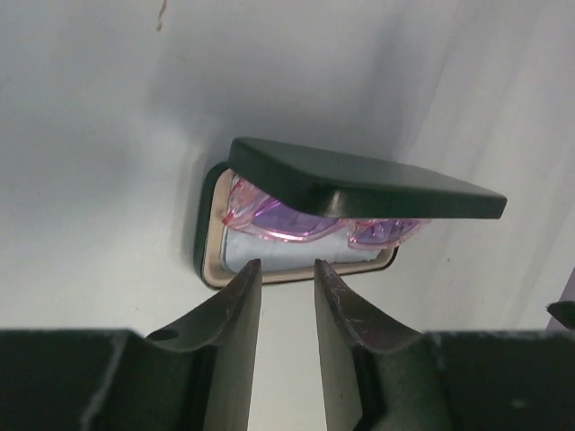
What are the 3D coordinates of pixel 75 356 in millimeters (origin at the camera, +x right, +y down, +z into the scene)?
(-20, 13, 33)

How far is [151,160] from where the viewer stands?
162mm

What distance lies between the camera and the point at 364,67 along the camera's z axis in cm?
22.2

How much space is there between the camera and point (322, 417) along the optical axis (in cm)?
31.6

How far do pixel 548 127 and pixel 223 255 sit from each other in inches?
17.08

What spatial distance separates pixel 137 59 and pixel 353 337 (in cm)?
14.1

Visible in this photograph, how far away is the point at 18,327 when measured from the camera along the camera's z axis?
5.92 inches

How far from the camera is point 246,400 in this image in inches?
3.83

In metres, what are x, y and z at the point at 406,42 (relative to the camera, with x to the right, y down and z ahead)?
(0.079, -0.120, 0.237)

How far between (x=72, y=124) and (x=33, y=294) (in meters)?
0.075

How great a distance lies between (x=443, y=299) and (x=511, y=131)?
19.3 cm

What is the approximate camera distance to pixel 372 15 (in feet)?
0.699

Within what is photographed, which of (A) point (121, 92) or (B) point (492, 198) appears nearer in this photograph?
(A) point (121, 92)

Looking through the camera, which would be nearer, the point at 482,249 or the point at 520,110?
the point at 520,110

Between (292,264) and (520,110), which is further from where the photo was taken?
(520,110)

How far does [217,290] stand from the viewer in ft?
0.632

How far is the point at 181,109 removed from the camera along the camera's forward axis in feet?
0.536

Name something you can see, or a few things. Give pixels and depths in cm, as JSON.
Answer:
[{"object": "lid", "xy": [359, 179], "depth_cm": 13.7}, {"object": "pale blue cloth", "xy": [269, 252], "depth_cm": 21.5}, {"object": "sunglasses", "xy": [278, 218], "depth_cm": 19.8}]
